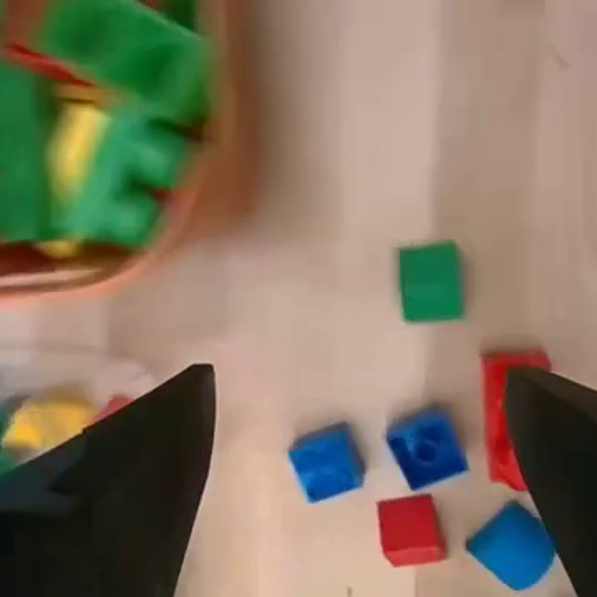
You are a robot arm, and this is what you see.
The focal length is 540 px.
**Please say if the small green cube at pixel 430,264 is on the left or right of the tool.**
Right.

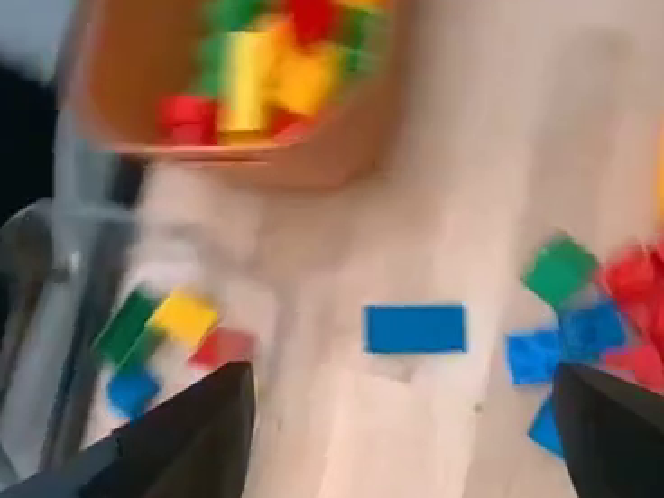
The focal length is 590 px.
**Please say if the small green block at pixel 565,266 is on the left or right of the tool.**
Right.

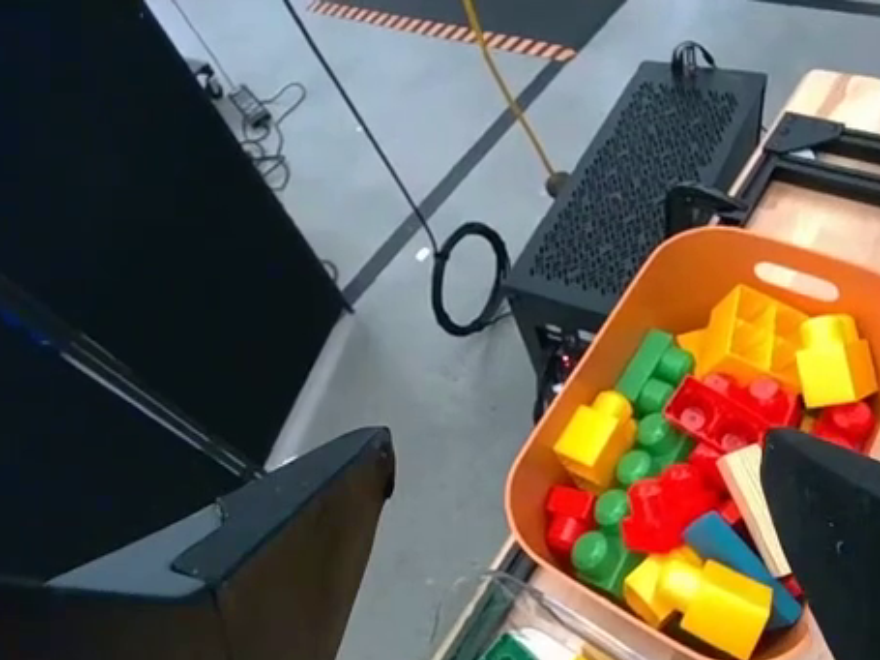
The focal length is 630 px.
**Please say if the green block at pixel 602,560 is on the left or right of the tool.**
Right.

